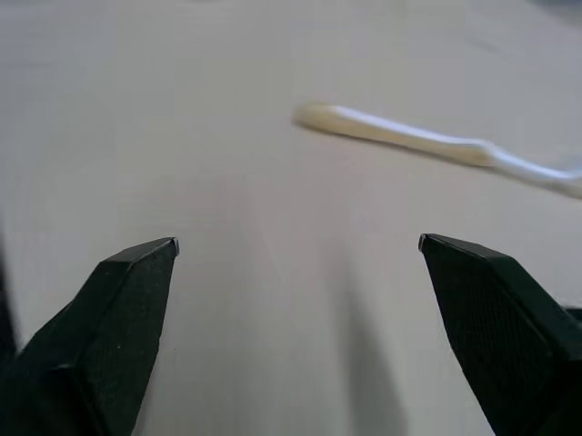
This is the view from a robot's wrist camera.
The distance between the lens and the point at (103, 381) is 6 cm.
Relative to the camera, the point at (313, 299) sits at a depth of 15 cm.
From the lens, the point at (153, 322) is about 8 cm away.
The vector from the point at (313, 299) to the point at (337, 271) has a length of 2 cm.
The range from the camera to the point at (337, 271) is 16 cm.
